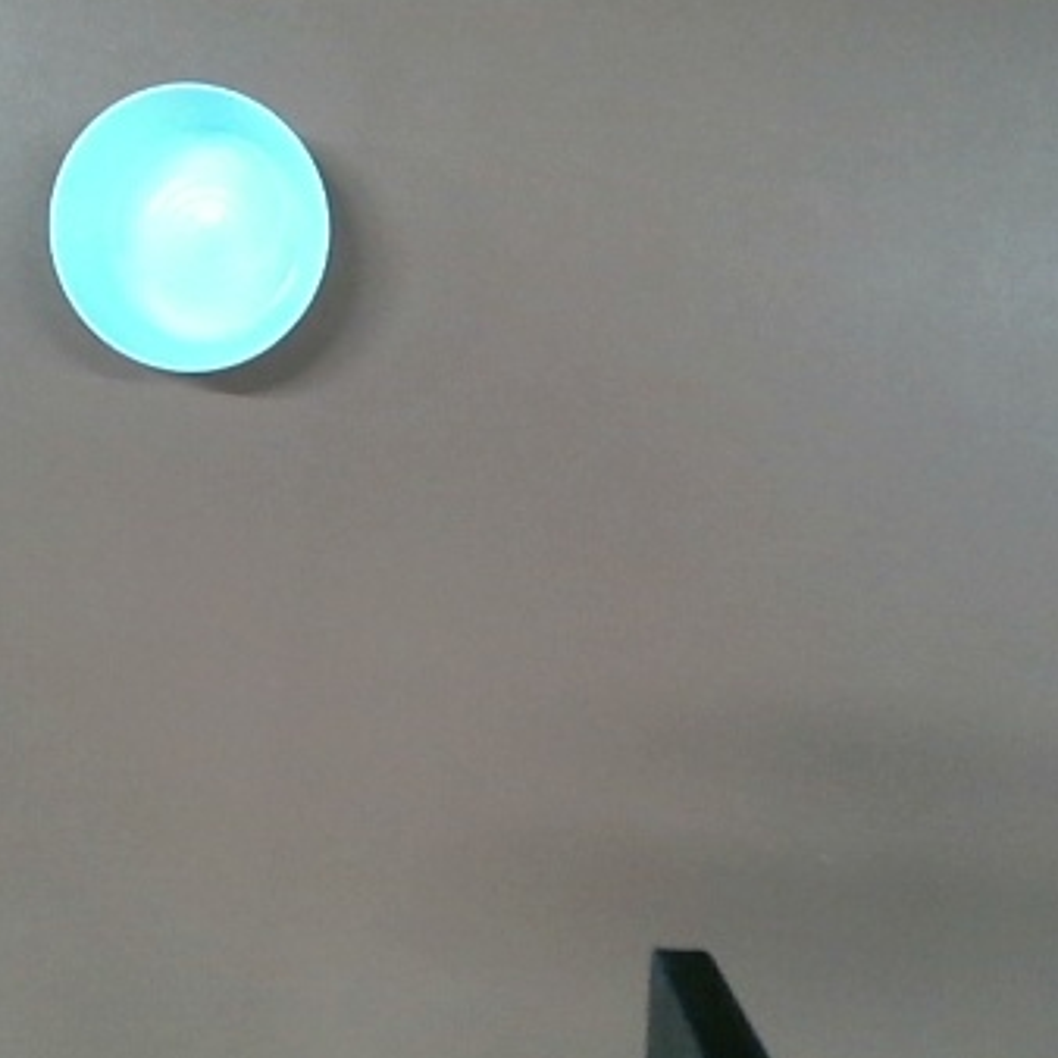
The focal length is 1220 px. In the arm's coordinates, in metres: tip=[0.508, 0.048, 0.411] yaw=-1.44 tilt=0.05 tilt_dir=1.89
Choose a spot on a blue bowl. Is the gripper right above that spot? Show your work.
Blue bowl: pixel (192, 198)
Spot straight below the gripper: (392, 552)
Gap right in the image ≈ -0.088 m
Gap up in the image ≈ 0.162 m
Image right, in the arm's axes = (cos(yaw), sin(yaw)) = (cos(-1.44), sin(-1.44)) = (0.130, -0.991)
Image up, in the arm's axes = (-sin(yaw), cos(yaw)) = (0.991, 0.130)
Move = gap right × image right + gap up × image up = -0.088 × (0.130, -0.991) + 0.162 × (0.991, 0.130) = (0.149, 0.108) m
Goal = tip + move = (0.508, 0.048) + (0.149, 0.108) = (0.657, 0.156) m
Distance to move = √(0.149² + 0.108²) = 0.184 m
Lined up (within 0.02 m)? 0.184 ≥ 0.02, so no
